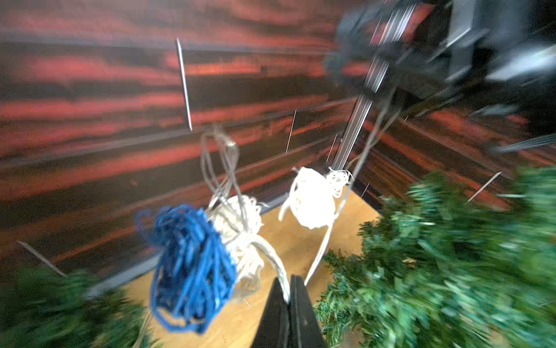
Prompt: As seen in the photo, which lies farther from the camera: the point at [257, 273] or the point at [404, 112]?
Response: the point at [404, 112]

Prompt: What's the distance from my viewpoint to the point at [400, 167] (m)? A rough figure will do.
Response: 0.59 metres

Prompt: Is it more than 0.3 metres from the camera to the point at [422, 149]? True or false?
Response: true

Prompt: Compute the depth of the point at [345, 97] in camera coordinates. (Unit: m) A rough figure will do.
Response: 0.54 metres

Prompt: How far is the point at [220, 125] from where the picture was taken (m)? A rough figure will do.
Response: 0.33 metres

